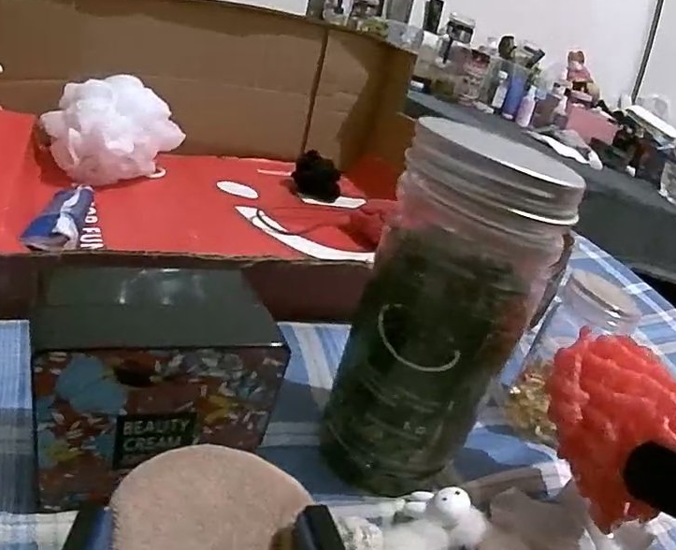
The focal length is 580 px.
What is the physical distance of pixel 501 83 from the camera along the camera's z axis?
1.499 m

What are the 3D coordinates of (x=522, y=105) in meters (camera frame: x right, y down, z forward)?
(0.520, -0.473, 1.485)

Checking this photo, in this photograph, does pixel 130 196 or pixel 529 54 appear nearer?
pixel 130 196

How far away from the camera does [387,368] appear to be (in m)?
0.184

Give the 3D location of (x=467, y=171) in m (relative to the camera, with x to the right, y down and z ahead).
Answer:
(0.037, -0.029, 0.156)

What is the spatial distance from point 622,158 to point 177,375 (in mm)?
1651

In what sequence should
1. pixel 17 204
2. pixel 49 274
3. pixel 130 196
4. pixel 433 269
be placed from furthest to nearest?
pixel 130 196, pixel 17 204, pixel 433 269, pixel 49 274

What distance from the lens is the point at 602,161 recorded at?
4.671 feet

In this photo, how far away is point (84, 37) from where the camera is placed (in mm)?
393

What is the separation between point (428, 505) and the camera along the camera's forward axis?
0.182 m

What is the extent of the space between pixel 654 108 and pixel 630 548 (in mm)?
2050

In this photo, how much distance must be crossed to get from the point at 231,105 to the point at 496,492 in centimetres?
38.1

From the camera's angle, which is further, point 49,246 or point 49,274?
point 49,246

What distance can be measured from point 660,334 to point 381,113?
0.323 metres

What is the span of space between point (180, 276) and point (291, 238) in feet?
0.694

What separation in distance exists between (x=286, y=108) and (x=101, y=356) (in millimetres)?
409

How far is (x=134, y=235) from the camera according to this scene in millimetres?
317

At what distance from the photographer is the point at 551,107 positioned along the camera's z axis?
1487 millimetres

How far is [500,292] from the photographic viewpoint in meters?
0.167

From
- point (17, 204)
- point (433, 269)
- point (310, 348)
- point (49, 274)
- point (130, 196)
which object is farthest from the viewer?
point (130, 196)

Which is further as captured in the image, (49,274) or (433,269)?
(433,269)

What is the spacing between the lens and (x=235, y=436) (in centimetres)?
16.0

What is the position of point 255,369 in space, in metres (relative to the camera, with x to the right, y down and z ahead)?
(-0.022, 0.025, 0.150)
